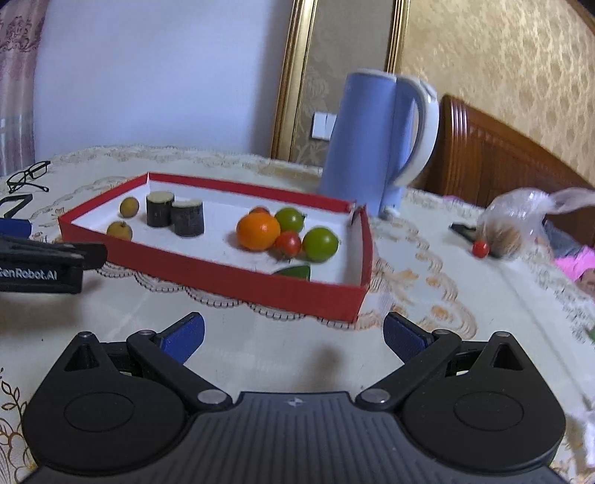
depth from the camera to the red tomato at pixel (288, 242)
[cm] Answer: 26.5 cm
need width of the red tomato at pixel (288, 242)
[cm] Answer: 2.5 cm
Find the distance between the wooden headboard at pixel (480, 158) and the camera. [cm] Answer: 89.5 cm
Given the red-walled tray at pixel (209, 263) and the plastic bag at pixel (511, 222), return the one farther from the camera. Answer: the plastic bag
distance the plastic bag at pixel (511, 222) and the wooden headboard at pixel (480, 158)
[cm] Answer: 78.7 cm
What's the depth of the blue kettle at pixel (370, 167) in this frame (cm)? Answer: 39.6 cm
